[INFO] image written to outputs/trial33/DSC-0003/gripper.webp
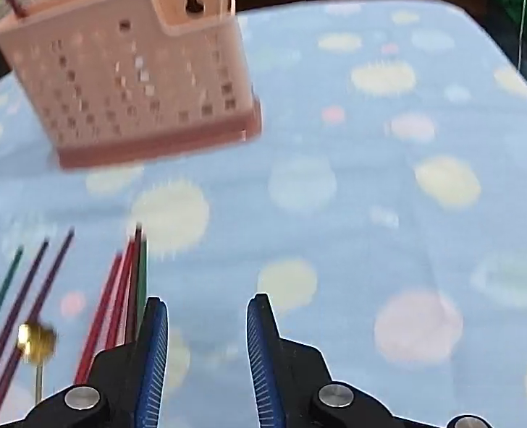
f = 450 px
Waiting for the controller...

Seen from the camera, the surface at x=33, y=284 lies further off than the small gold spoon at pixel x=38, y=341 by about 4.3 cm.
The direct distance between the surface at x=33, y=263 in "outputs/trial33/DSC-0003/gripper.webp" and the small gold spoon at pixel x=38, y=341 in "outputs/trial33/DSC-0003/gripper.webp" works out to 7.7 cm.
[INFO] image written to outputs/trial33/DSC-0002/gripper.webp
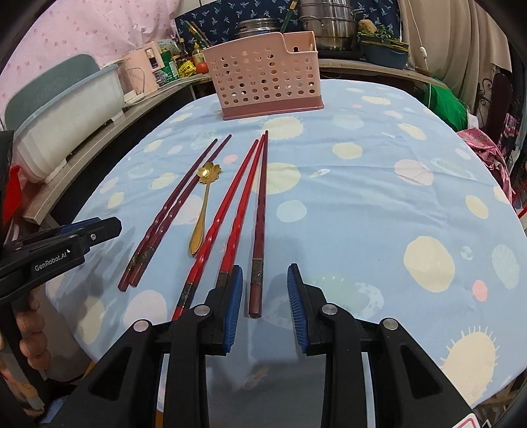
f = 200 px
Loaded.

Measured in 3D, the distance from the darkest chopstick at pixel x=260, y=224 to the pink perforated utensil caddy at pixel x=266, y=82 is 25.3 cm.
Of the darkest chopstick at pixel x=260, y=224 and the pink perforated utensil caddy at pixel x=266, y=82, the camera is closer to the darkest chopstick.
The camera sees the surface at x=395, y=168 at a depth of 17.5 cm.
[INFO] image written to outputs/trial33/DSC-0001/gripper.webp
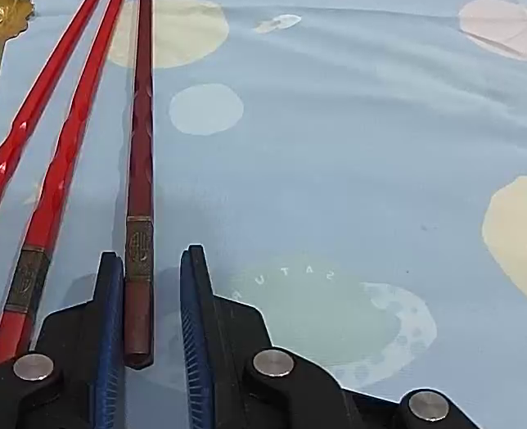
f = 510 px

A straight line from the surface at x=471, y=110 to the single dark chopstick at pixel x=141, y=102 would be 11.5 cm long.
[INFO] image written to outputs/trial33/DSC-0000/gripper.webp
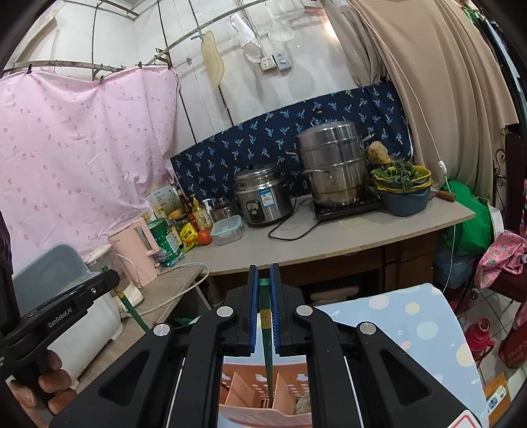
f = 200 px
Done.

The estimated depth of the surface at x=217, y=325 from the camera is 6.7 cm.
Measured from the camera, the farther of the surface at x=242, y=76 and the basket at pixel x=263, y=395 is the surface at x=242, y=76.
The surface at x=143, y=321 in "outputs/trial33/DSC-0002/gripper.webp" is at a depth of 6.6 cm.
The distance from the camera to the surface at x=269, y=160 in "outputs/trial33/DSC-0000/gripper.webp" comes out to 110.1 cm.
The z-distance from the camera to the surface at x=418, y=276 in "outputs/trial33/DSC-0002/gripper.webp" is 10.6 cm.
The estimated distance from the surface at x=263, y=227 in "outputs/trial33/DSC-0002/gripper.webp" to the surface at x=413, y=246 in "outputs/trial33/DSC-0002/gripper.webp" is 11.7 cm.
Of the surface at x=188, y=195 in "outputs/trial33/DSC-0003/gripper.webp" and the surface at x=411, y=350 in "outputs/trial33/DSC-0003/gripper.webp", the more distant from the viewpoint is the surface at x=188, y=195 in "outputs/trial33/DSC-0003/gripper.webp".
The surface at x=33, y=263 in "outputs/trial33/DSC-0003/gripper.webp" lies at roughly 29.8 cm from the camera.
